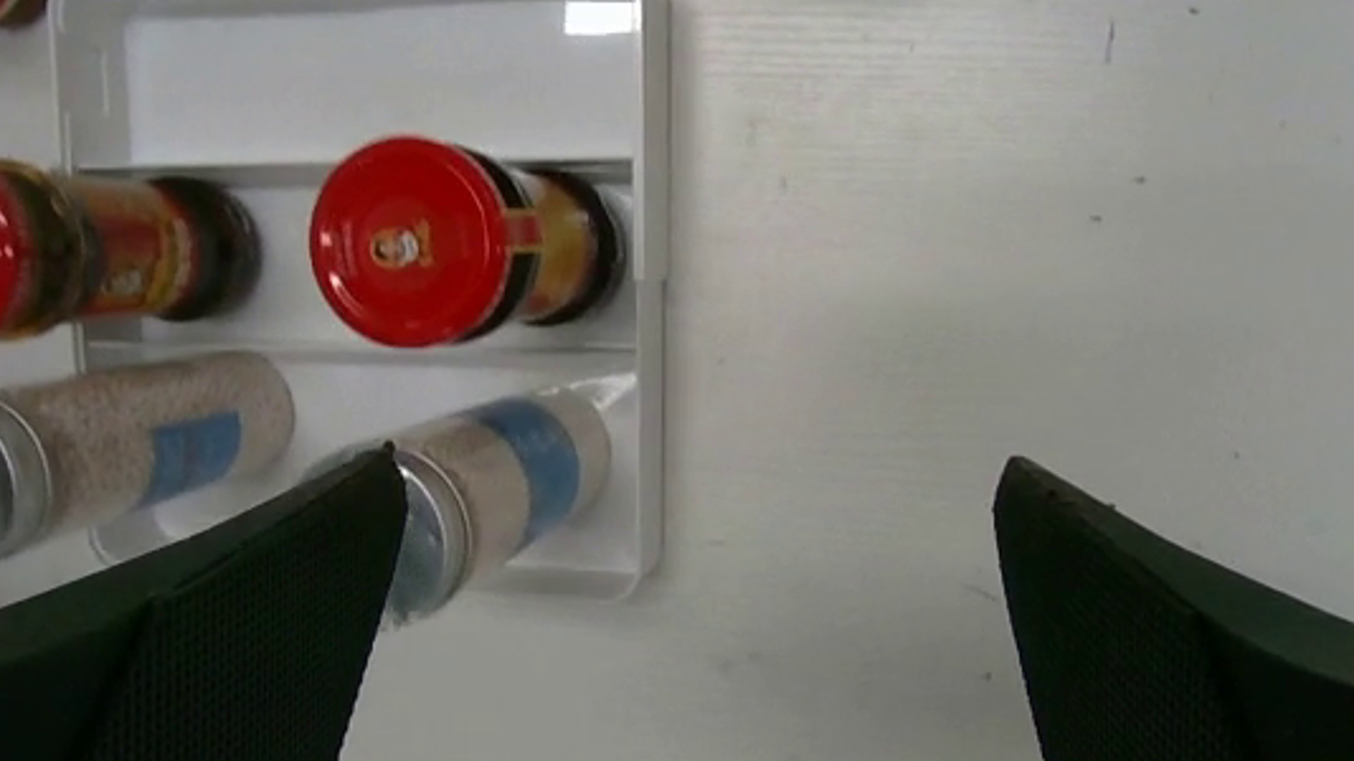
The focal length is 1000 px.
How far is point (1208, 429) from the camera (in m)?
0.40
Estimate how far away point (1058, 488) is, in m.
0.13
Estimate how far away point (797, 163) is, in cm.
41.9
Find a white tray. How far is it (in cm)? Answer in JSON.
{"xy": [239, 79], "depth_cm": 45.7}
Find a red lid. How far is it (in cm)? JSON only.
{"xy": [414, 252], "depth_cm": 30.4}
